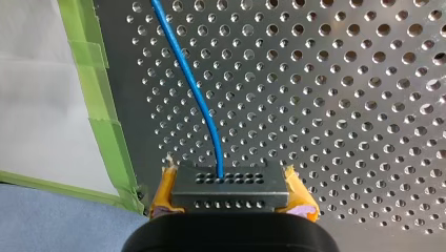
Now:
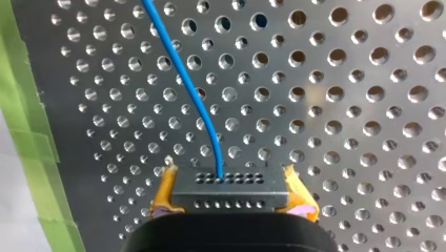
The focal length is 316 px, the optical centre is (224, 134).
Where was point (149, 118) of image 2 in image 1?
[182, 27]
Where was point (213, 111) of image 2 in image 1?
[232, 20]
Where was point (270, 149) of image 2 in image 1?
[276, 51]
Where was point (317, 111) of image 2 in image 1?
[313, 17]
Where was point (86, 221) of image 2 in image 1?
[128, 119]
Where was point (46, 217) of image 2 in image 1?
[96, 118]
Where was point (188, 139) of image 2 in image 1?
[213, 44]
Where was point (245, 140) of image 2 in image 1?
[257, 44]
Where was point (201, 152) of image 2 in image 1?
[222, 56]
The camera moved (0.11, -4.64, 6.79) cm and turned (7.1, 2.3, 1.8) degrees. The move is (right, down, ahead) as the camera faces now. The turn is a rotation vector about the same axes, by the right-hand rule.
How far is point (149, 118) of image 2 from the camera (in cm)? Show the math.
Same point in image 1: (182, 27)
Lens distortion: small
With the camera's turn undone = (182, 27) rotated by (-7.1, -2.3, -1.8) degrees = (168, 70)
Parallax in y = 70 - 118 = -48 px
Pixels from centre = 70 - 134 = -64 px
Depth = (focal length * move down - pixels from centre * move ahead) / parallax = (316 * (-4.64) - (-64) * 6.79) / (-48) = (-1466.24 - (-434.56)) / (-48) = -1031.68 / (-48) = 21.5 cm
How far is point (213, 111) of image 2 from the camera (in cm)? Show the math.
Same point in image 1: (232, 20)
Lens distortion: small
With the camera's turn undone = (232, 20) rotated by (-7.1, -2.3, -1.8) degrees = (216, 63)
Parallax in y = 63 - 111 = -48 px
Pixels from centre = 63 - 134 = -71 px
Depth = (focal length * move down - pixels from centre * move ahead) / parallax = (316 * (-4.64) - (-71) * 6.79) / (-48) = (-1466.24 - (-482.09)) / (-48) = -984.15 / (-48) = 20.5 cm
